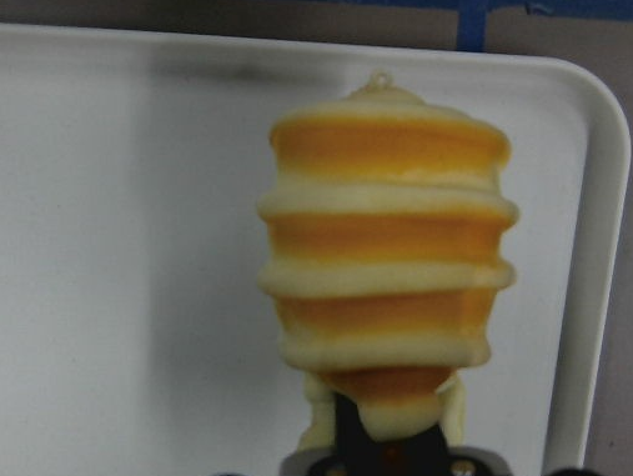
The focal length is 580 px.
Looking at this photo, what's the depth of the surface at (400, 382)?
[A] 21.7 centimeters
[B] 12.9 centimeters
[B] 12.9 centimeters
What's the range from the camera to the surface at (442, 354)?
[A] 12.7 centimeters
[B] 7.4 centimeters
[A] 12.7 centimeters
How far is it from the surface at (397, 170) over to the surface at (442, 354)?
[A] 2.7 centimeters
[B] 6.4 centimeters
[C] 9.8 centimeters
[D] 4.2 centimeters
[D] 4.2 centimeters
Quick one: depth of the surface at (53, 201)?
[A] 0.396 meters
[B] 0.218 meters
[B] 0.218 meters
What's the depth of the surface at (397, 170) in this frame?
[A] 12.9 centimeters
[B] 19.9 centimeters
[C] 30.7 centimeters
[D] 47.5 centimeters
[A] 12.9 centimeters
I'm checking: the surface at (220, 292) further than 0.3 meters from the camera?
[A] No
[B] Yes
[A] No
